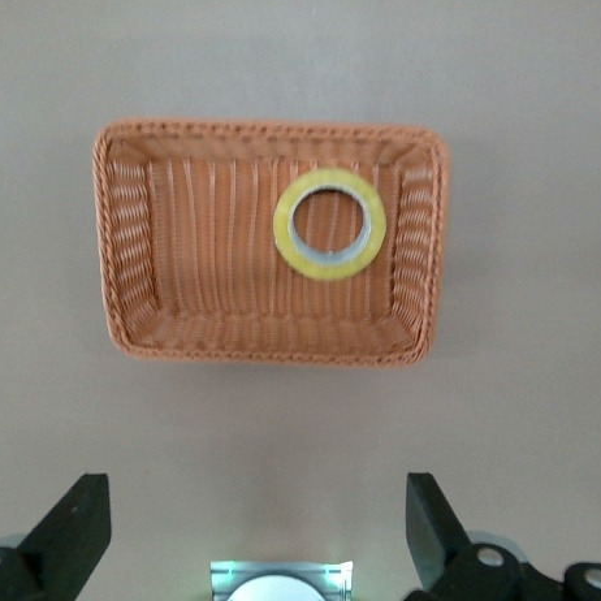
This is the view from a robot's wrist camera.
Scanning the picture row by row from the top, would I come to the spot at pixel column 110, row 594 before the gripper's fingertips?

No.

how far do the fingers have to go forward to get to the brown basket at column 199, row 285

412 mm forward.

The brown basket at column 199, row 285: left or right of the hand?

Left.

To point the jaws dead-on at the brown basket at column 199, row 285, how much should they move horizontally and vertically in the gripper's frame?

95 mm left, 36 mm up.

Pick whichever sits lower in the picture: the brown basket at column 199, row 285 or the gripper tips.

The gripper tips.

